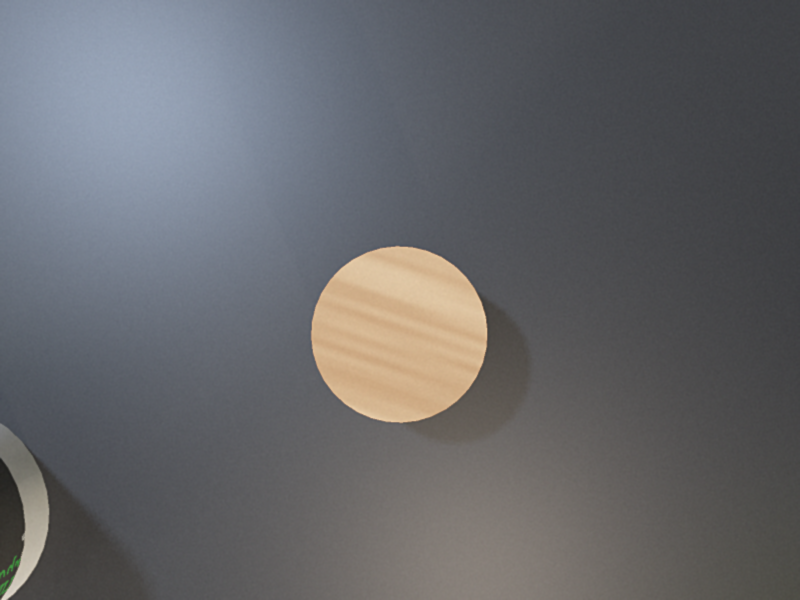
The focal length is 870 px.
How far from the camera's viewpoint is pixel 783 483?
23.6 centimetres

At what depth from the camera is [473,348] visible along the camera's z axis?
196 mm

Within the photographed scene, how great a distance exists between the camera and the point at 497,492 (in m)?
0.24

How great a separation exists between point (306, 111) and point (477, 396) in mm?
90

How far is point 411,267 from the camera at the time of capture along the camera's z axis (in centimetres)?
19.6

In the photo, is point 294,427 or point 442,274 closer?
point 442,274

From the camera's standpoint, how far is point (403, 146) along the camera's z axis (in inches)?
9.26

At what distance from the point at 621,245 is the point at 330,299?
0.09 meters

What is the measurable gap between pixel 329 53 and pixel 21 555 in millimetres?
153

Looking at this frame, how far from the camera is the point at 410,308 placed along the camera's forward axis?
19.6 cm

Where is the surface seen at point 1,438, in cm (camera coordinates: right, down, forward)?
(-10.5, 3.6, 22.9)

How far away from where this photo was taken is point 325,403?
0.774 feet

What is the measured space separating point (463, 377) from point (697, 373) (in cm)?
7.8

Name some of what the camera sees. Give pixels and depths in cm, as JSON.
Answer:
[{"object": "cylinder", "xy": [399, 334], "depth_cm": 19.6}]

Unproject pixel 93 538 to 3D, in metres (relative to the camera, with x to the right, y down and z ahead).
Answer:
(-0.083, 0.065, 0.236)

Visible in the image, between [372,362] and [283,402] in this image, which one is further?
[283,402]

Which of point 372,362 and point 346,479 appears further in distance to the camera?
point 346,479

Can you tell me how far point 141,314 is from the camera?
0.773ft
